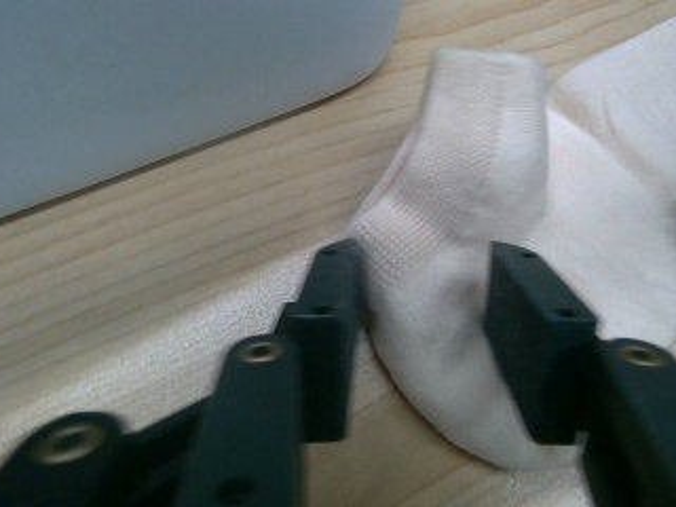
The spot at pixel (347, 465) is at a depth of 10 centimeters.
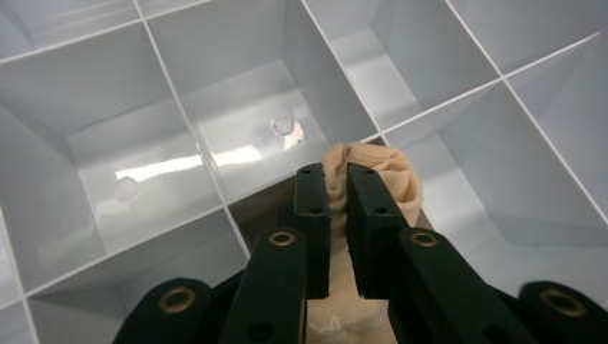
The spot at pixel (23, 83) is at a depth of 12 centimeters.
